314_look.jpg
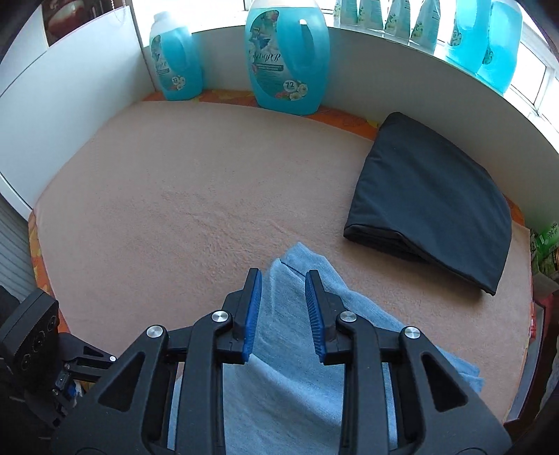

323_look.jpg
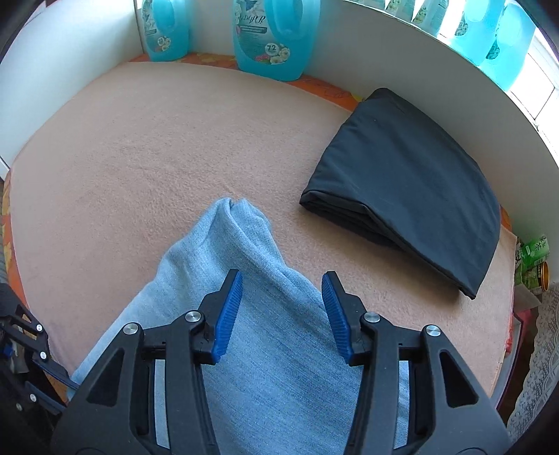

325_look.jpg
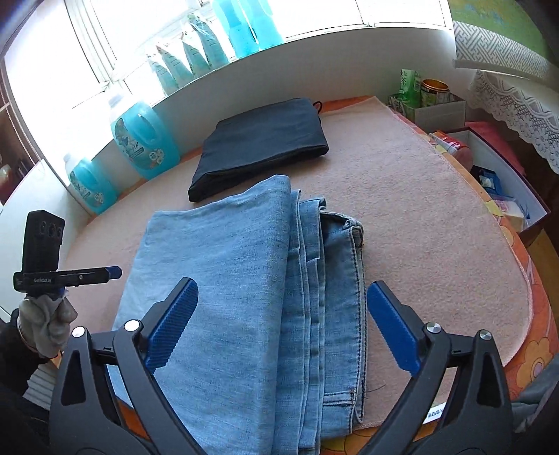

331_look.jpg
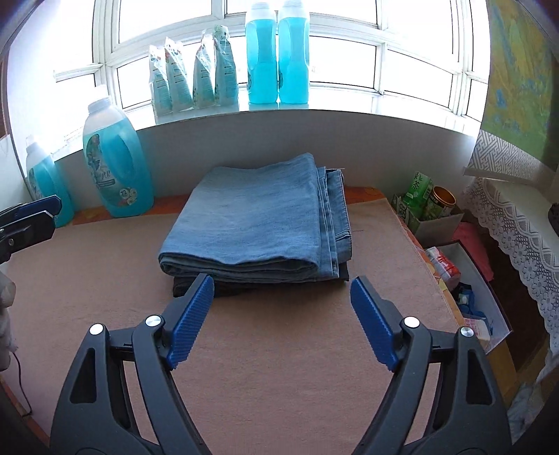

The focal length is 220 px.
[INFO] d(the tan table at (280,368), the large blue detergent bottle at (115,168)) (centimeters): 46
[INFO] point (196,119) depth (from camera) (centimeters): 38
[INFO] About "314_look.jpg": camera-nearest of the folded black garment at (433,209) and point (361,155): folded black garment at (433,209)
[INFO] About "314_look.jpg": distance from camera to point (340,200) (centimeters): 26
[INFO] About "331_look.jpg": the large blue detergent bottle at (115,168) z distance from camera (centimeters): 35
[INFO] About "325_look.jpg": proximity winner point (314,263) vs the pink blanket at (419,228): point (314,263)
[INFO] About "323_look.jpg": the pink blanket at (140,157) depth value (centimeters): 22
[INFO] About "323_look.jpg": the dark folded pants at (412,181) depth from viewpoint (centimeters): 20
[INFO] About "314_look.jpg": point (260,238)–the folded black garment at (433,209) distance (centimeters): 21
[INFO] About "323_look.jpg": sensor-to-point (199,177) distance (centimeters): 21
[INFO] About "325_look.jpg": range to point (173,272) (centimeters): 19
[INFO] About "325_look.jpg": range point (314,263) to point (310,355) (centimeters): 7
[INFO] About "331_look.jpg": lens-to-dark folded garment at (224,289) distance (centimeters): 26
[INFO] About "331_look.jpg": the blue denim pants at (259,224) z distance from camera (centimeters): 29
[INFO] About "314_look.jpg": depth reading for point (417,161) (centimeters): 26
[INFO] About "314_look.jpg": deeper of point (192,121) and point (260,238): point (192,121)
